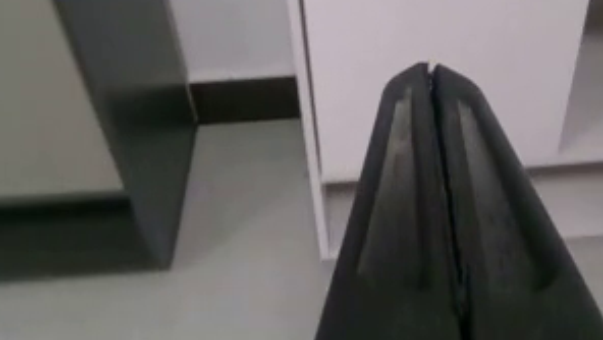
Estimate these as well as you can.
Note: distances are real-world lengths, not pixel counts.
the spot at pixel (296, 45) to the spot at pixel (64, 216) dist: 16.3 in
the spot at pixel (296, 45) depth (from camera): 26.0 in
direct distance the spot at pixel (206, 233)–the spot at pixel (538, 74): 18.6 in
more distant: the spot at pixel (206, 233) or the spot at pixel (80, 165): The spot at pixel (206, 233)
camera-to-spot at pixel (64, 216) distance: 35.0 in
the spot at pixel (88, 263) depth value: 33.8 in
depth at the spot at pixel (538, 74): 26.1 in
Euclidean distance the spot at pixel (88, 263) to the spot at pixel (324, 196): 12.1 in
